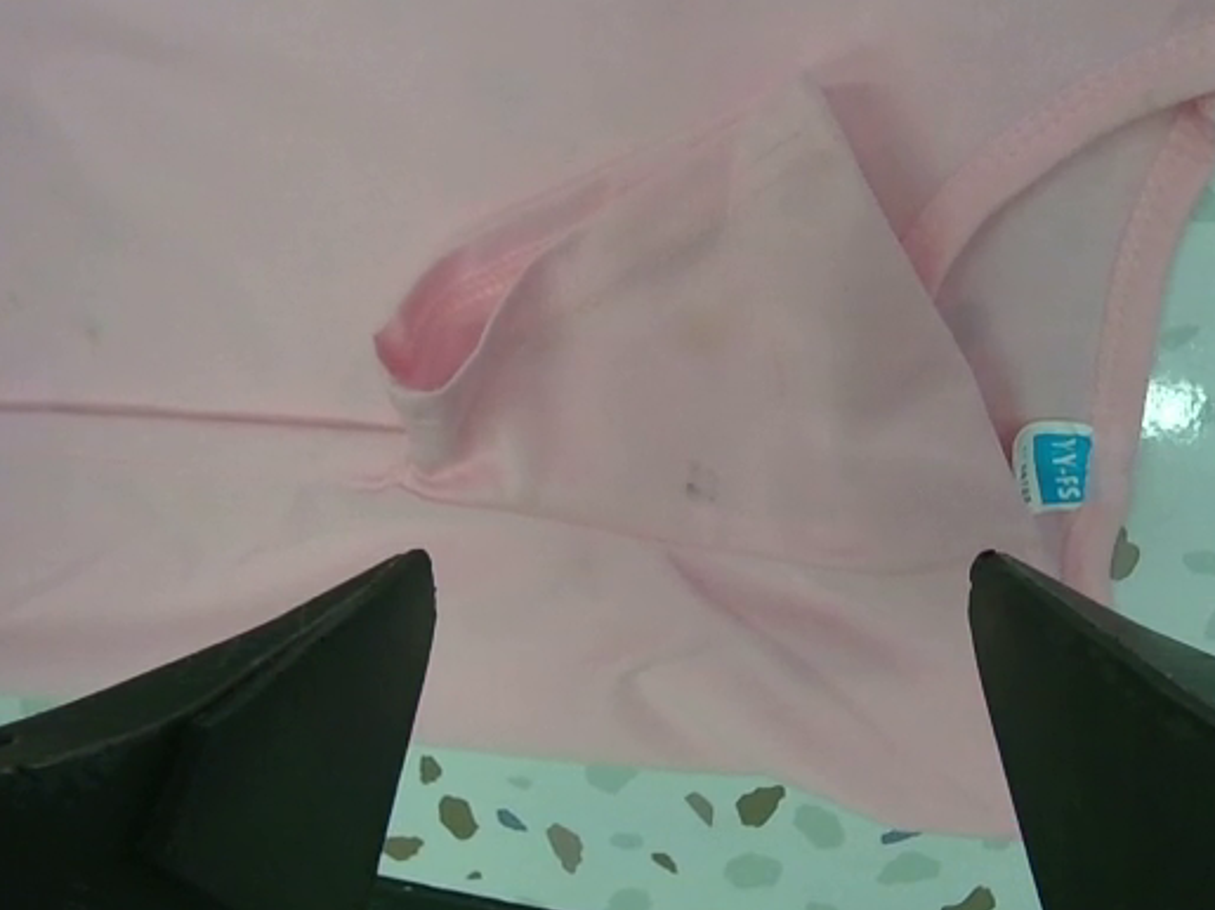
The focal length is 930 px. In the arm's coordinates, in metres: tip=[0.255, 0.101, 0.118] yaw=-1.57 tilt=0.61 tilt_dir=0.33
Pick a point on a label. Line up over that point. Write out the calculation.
Label: pixel (1053, 451)
Going straight down, the gripper lands at: (793, 410)
Error right in the image ~ 0.068 m
Error up in the image ~ -0.007 m
Image right, in the arm's axes = (cos(yaw), sin(yaw)) = (cos(-1.57), sin(-1.57)) = (0.001, -1.000)
Image up, in the arm's axes = (-sin(yaw), cos(yaw)) = (1.000, 0.001)
Move = error right * image right + error up * image up = 0.068 * (0.001, -1.000) + (-0.007) * (1.000, 0.001) = (-0.007, -0.068) m
Goal = tip + move = (0.255, 0.101) + (-0.007, -0.068) = (0.248, 0.033) m
Length of the move = sqrt((-0.007)**2 + (-0.068)**2) = 0.068 m
Lined up already (within 0.02 m)? 0.068 >= 0.02, so no
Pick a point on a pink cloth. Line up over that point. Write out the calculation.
Pink cloth: pixel (718, 385)
Going straight down, the gripper lands at: (793, 410)
Error right in the image ~ -0.020 m
Error up in the image ~ 0.006 m
Image right, in the arm's axes = (cos(yaw), sin(yaw)) = (cos(-1.57), sin(-1.57)) = (0.001, -1.000)
Image up, in the arm's axes = (-sin(yaw), cos(yaw)) = (1.000, 0.001)
Move = error right * image right + error up * image up = -0.020 * (0.001, -1.000) + 0.006 * (1.000, 0.001) = (0.006, 0.020) m
Goal = tip + move = (0.255, 0.101) + (0.006, 0.020) = (0.261, 0.121) m
Length of the move = sqrt(0.006**2 + 0.020**2) = 0.021 m
Lined up already (within 0.02 m)? 0.021 >= 0.02, so no
